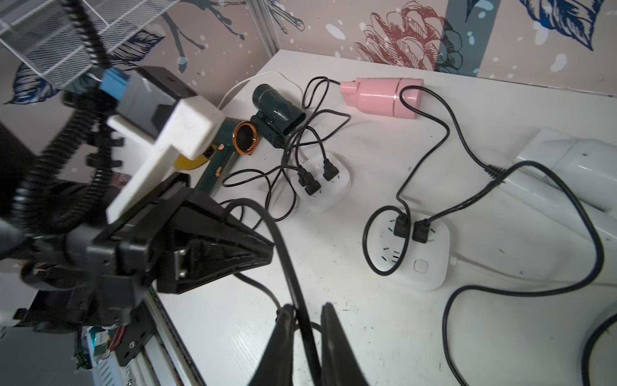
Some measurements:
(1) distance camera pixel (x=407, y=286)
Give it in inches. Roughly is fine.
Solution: approximately 12 in
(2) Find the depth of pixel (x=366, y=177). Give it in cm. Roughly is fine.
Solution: approximately 41 cm
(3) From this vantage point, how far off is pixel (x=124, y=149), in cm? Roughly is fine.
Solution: approximately 14 cm
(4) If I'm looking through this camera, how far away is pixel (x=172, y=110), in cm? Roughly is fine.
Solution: approximately 12 cm
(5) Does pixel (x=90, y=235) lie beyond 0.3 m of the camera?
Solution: no
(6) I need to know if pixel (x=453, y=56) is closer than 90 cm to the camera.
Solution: yes
